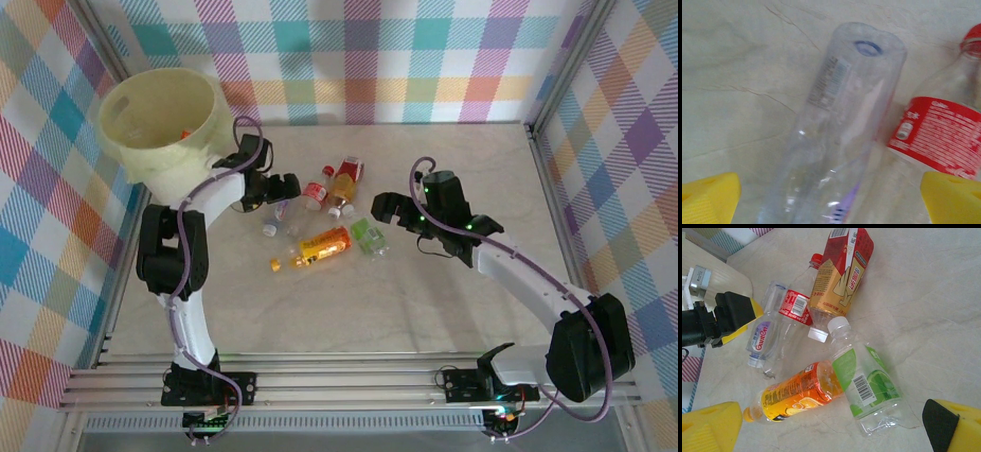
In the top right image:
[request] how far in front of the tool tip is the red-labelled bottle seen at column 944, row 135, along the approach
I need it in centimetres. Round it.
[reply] About 3 centimetres.
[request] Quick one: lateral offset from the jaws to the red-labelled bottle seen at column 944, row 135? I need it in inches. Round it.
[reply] 3 inches right or so.
